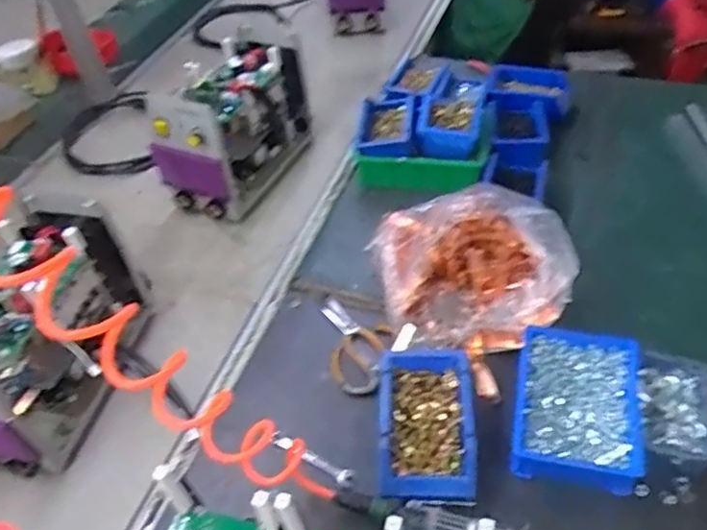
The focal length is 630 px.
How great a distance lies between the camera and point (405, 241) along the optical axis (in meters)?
0.948

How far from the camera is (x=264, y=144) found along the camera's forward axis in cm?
120.1

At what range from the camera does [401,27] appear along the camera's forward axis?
1.616 metres

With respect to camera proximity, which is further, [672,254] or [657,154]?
[657,154]

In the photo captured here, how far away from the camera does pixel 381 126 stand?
3.863 ft

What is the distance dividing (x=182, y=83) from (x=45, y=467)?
0.673 meters

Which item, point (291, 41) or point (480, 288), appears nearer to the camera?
point (480, 288)

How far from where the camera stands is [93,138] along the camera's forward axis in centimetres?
141.1

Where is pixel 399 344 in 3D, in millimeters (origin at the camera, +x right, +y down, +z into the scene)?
(64, 111, 885)

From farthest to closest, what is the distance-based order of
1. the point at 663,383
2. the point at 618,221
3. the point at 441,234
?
1. the point at 618,221
2. the point at 441,234
3. the point at 663,383

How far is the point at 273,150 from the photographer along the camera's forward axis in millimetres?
1225

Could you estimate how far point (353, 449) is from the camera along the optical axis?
0.850 metres

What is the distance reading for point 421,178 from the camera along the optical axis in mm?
1100

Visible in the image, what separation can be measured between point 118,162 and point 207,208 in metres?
0.325

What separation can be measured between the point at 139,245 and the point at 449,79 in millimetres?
711

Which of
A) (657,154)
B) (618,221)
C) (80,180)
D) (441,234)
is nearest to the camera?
(441,234)

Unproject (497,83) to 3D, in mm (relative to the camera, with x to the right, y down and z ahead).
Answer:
(288, -365, 1252)

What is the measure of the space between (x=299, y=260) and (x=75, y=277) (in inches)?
14.18

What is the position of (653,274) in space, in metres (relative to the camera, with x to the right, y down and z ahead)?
(0.467, 0.014, 0.968)

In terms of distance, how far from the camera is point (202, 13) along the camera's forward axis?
1.842 meters

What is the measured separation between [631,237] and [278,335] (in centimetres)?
59.7

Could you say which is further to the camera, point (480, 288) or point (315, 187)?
point (315, 187)

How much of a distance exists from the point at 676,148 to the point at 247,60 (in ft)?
2.704
